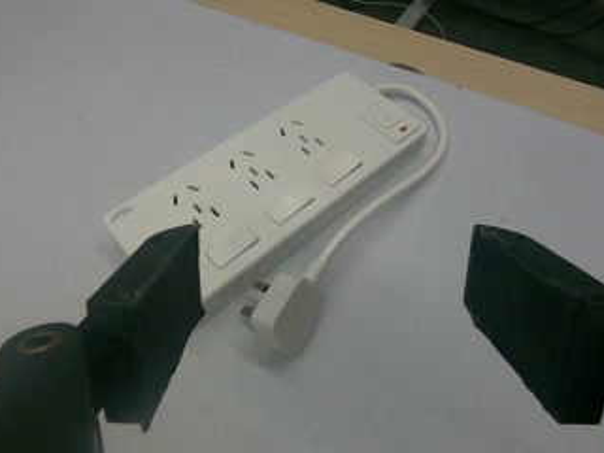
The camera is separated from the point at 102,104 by 33.0 cm.
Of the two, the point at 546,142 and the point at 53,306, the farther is the point at 546,142.
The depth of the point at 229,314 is 24.0 cm.
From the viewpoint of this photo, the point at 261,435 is 20.7 cm away.
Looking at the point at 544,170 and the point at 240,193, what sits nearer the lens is the point at 240,193.
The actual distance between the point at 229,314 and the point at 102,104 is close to 21.3 cm.
